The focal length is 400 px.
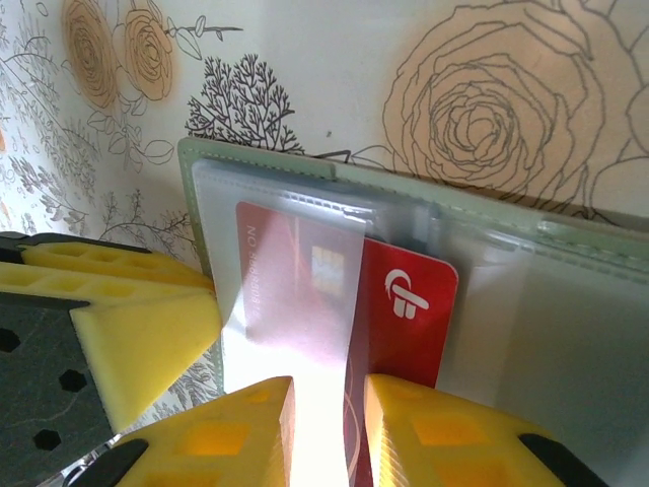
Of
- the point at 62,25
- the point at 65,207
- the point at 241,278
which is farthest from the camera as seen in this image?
the point at 65,207

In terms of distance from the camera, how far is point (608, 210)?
0.060m

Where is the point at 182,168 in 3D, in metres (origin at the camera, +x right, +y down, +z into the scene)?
(-0.048, -0.025, 0.131)

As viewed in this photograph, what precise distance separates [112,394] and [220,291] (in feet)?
0.133

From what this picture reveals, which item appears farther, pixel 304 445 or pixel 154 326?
pixel 304 445

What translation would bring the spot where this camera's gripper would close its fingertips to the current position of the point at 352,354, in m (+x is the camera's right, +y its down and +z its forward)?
(0.005, -0.008, 0.004)

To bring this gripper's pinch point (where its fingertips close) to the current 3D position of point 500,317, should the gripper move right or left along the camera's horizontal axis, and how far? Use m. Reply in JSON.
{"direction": "right", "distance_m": 0.032}

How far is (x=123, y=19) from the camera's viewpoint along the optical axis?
0.405 ft

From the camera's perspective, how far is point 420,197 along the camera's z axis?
77 mm

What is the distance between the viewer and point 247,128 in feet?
0.342

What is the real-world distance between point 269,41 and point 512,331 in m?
0.081

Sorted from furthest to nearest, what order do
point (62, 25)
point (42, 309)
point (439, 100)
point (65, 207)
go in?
point (65, 207) → point (62, 25) → point (42, 309) → point (439, 100)

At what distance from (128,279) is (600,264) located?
0.376 ft

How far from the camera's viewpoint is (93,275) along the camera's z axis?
0.113 metres

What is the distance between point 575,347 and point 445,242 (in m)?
0.028

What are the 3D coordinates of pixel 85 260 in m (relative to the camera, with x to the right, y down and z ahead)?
(-0.078, 0.006, 0.126)

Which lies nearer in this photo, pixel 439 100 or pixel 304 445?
pixel 439 100

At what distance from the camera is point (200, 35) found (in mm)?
104

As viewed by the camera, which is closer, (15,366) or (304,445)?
(15,366)

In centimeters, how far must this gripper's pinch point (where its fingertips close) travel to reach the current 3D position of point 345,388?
1.2

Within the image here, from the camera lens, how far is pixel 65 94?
171 mm

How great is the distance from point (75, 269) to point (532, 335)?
0.127 m

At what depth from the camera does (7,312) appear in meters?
0.089

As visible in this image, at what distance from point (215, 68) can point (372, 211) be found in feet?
0.199

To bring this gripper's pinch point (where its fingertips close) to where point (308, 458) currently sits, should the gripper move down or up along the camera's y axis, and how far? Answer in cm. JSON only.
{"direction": "down", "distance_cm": 3.5}

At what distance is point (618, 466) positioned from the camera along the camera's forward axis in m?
0.070

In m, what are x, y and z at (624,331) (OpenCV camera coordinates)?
(0.047, 0.014, 0.062)
